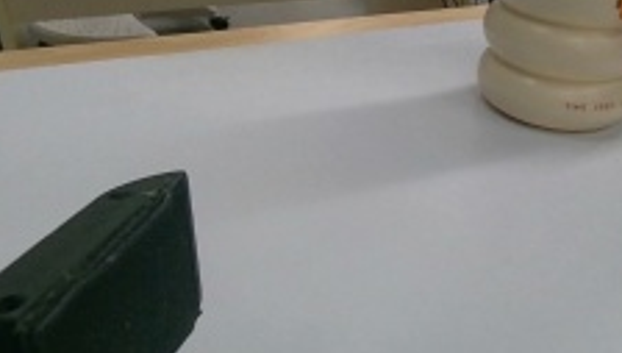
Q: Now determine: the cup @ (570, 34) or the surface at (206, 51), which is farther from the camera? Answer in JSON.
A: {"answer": "surface at (206, 51)"}
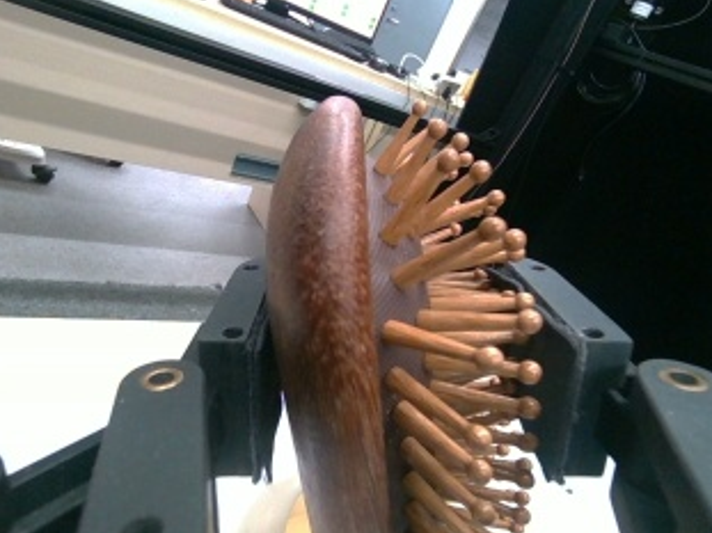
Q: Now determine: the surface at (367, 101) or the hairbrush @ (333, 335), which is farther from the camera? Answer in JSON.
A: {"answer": "surface at (367, 101)"}
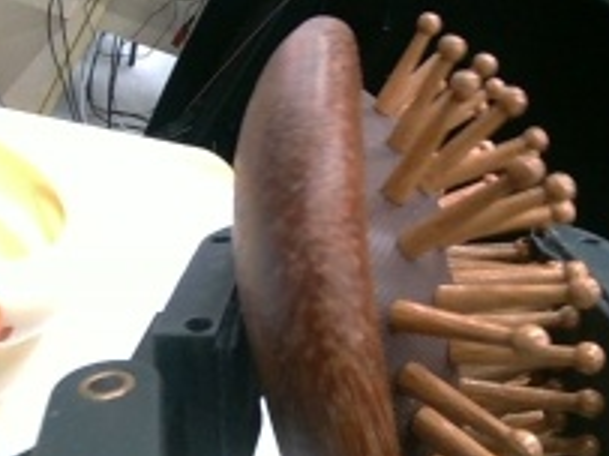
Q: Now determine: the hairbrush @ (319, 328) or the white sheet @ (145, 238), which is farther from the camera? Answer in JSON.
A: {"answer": "white sheet"}
